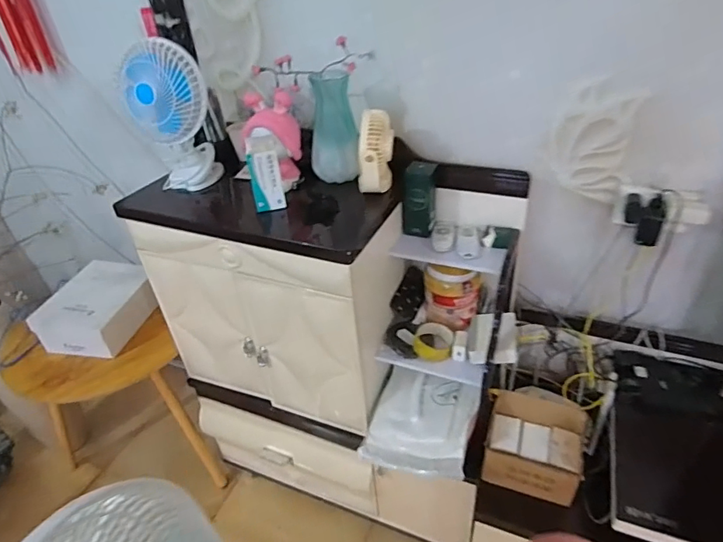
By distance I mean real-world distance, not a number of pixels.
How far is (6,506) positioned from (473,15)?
1.891 m

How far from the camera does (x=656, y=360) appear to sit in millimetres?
1059

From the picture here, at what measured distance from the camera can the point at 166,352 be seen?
132.8cm

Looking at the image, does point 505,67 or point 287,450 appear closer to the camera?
point 505,67

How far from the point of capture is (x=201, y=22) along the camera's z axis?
45.64 inches

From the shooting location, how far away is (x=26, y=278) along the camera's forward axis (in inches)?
72.83

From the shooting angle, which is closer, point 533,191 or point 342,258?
point 342,258

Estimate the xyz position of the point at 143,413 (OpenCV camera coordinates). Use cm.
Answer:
(-80.3, 52.8, 173.9)

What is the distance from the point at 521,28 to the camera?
922 millimetres

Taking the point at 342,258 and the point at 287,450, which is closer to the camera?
the point at 342,258

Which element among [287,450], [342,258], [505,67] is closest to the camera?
[342,258]

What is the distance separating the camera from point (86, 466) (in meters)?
1.607

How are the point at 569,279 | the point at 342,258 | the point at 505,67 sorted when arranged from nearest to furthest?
the point at 342,258, the point at 505,67, the point at 569,279

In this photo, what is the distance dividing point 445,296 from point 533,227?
0.898 feet

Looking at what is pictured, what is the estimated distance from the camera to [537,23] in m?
0.900

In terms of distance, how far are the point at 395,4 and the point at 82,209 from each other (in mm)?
1221

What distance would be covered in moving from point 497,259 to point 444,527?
2.635 feet

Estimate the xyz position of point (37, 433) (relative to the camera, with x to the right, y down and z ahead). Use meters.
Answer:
(-1.040, 0.523, 1.522)

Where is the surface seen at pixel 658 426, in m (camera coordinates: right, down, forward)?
(0.715, 0.374, 1.100)

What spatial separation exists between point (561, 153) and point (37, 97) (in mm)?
1495

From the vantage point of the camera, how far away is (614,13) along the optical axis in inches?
32.79

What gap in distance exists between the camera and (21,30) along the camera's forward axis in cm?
132.3

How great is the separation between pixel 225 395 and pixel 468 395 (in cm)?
68.8
